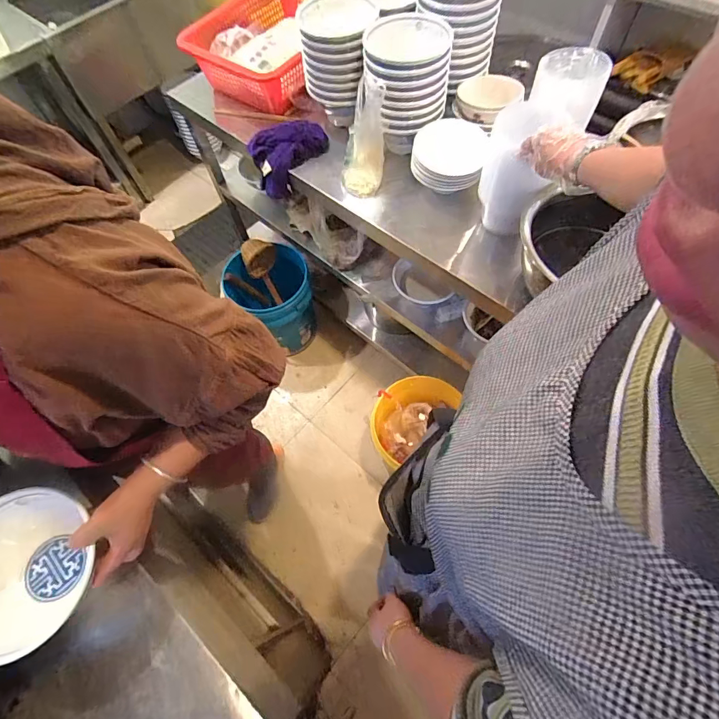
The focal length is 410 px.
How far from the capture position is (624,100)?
1211 millimetres

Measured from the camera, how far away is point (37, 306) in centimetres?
31.9

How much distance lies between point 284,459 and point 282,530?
0.747ft

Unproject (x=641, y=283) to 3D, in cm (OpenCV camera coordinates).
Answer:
(16.6, -4.5, 24.4)

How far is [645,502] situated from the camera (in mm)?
172

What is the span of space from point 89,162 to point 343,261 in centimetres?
84.0

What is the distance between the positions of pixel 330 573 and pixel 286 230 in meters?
1.136

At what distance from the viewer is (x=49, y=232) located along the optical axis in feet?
1.063

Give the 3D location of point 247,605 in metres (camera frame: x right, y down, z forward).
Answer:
(-0.270, 0.591, 0.992)

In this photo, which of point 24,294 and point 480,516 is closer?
point 480,516

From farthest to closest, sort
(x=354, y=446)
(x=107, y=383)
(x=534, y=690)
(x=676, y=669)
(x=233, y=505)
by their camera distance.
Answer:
1. (x=354, y=446)
2. (x=233, y=505)
3. (x=107, y=383)
4. (x=534, y=690)
5. (x=676, y=669)

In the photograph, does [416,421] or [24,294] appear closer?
[24,294]

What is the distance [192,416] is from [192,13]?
6.534ft

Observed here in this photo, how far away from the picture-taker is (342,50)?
2.940 ft

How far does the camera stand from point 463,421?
315 millimetres

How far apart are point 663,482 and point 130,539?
58.0cm

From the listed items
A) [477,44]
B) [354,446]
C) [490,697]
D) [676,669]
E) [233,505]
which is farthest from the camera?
[354,446]

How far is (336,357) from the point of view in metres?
1.647

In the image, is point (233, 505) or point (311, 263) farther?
point (311, 263)

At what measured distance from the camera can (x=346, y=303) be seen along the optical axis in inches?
63.38

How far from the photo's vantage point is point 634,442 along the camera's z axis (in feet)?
0.613

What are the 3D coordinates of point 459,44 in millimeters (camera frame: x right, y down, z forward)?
(214, -674, 884)

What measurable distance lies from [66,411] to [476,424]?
0.376 metres
